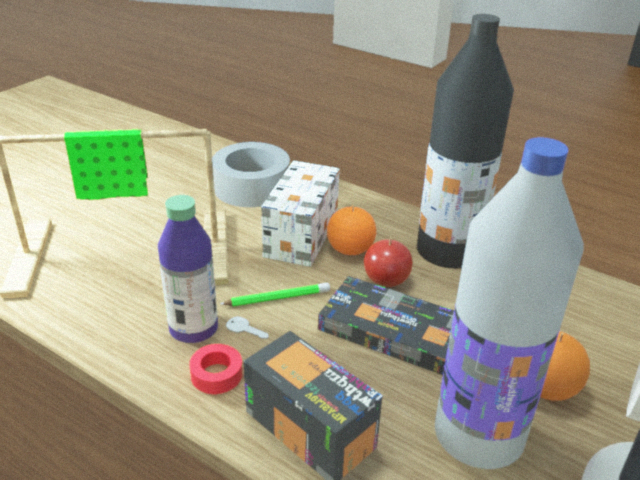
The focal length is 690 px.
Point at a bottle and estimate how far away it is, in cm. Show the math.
Pixel: (509, 311)
Edges: (459, 286), (562, 317)
Size in pixels = sqrt((562 - 459)**2 + (317 - 286)**2) = 108 px
Physical size ~ 8.4 cm
Distance = focal length * physical size / size in pixels = 690 * 8.4 / 108 = 53.7 cm
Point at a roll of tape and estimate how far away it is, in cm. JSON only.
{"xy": [216, 379], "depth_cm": 69.6}
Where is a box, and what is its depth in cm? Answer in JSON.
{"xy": [389, 323], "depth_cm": 76.3}
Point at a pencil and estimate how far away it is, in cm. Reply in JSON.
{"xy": [277, 295], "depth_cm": 82.5}
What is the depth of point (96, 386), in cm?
73.0
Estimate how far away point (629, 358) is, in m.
0.762
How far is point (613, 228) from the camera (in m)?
2.316
